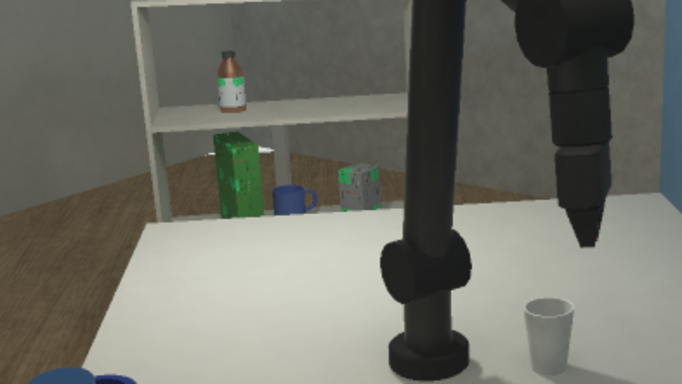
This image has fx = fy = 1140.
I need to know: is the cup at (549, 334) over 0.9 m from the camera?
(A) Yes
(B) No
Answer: A
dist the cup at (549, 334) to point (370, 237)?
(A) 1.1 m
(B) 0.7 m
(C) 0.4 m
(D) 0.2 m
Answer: B
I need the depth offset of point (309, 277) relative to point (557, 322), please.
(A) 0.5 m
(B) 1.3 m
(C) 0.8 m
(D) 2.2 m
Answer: A
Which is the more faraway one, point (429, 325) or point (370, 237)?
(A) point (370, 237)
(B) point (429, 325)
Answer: A
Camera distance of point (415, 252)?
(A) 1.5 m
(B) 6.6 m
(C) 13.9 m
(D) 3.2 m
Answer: A
